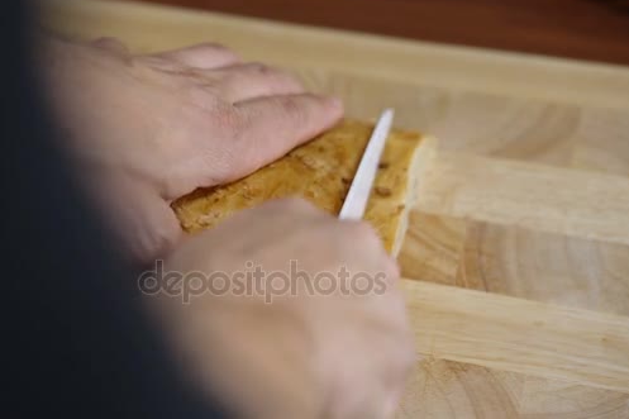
Query: distance camera the bread
Result: Roughly 915 mm
Query: Need depth of the knife from the camera.
Result: Roughly 924 mm
Query: Is the point at (3,199) less than 200 mm away from where the picture was taken? Write 1 for yes and 0 for no.
Result: 0
